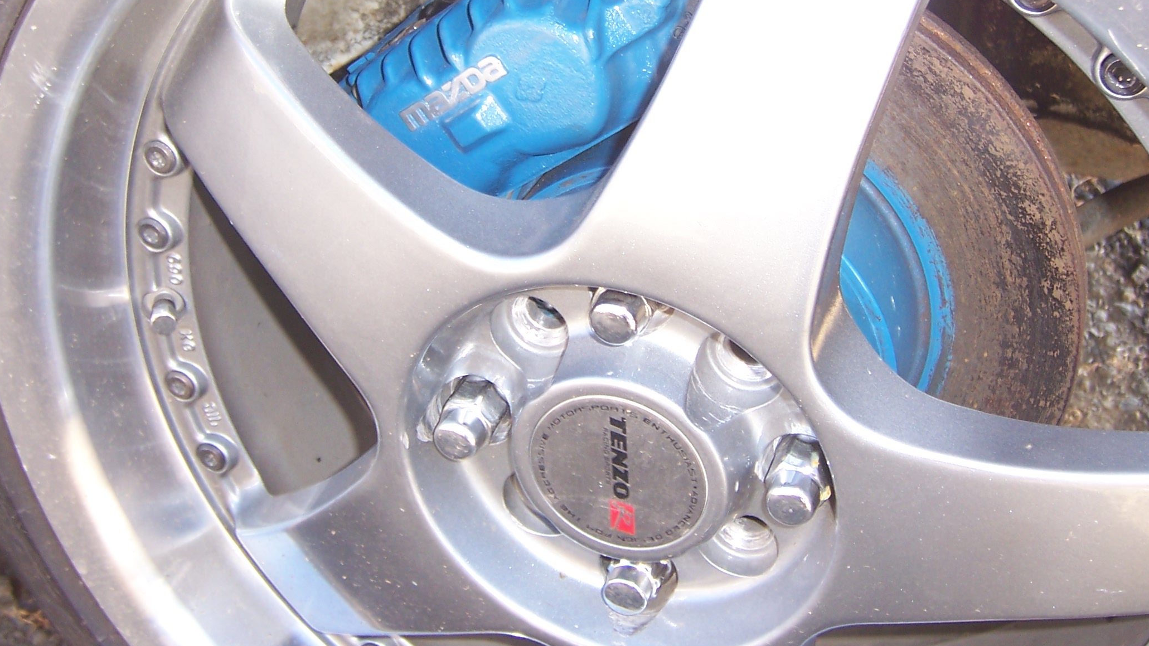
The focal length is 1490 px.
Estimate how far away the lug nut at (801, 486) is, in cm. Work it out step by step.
Opposite edges: (796, 435), (796, 525)
Physical span ≈ 3.0 cm
Span in pixels = 525 − 435 = 90 px
Distance from the camera = focal length × physical span / span in pixels = 1490 × 3.0 / 90 = 49.7 cm
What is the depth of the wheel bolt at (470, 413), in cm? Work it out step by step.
Opposite edges: (492, 384), (443, 456)
Physical span ≈ 3.1 cm
Span in pixels = √((492 − 443)² + (456 − 384)²) = 87 px
Distance from the camera = focal length × physical span / span in pixels = 1490 × 3.1 / 87 = 53.1 cm
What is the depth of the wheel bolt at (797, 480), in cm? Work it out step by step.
Opposite edges: (797, 435), (797, 525)
Physical span ≈ 2.9 cm
Span in pixels = 525 − 435 = 90 px
Distance from the camera = focal length × physical span / span in pixels = 1490 × 2.9 / 90 = 48.0 cm
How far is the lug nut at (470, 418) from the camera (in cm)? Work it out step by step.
Opposite edges: (493, 384), (443, 456)
Physical span ≈ 3.1 cm
Span in pixels = √((493 − 443)² + (456 − 384)²) = 88 px
Distance from the camera = focal length × physical span / span in pixels = 1490 × 3.1 / 88 = 52.5 cm
